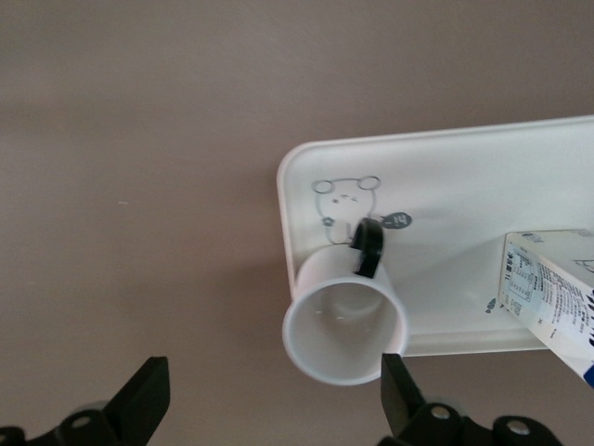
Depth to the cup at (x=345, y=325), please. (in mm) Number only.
359
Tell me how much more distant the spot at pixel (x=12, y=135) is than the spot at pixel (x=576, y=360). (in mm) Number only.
76
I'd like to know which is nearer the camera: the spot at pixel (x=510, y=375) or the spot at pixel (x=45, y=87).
spot at pixel (x=45, y=87)
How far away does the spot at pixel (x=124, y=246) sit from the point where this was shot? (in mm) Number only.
357
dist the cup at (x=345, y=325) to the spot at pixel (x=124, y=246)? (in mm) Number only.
234
